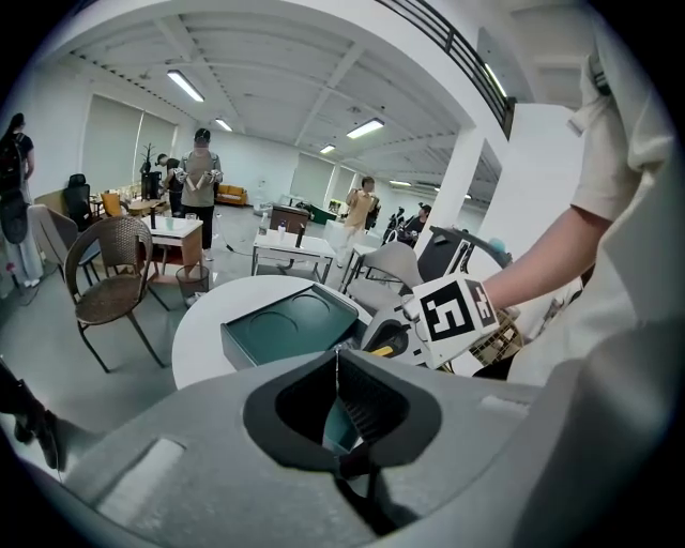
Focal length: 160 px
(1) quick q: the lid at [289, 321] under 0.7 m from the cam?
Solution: Yes.
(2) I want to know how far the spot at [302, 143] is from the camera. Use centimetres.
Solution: 474.3 cm.
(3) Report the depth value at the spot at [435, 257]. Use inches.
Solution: 50.8 in.
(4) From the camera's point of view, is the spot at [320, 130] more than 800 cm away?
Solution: No.
